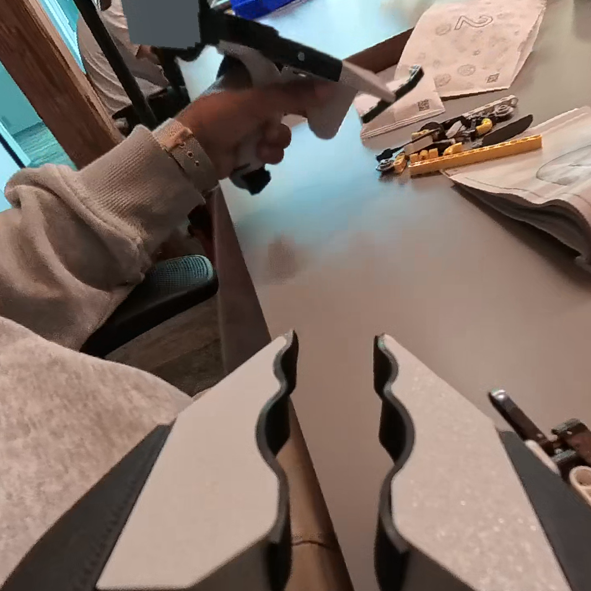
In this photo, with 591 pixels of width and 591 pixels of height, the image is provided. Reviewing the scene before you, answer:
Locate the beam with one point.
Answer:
(396, 91)

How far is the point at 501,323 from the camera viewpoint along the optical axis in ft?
0.738

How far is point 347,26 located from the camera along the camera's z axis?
0.955m

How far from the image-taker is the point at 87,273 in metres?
0.376

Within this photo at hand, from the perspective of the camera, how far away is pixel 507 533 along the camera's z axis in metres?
0.062

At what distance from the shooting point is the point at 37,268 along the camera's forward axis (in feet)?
1.161

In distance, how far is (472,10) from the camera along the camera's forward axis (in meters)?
0.587

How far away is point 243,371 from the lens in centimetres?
11.2

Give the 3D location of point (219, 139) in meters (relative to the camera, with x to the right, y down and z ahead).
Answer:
(-0.058, -0.119, 0.400)

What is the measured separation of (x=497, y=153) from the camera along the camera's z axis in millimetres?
363

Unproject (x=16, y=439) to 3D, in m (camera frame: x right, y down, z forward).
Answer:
(-0.114, 0.062, 0.188)
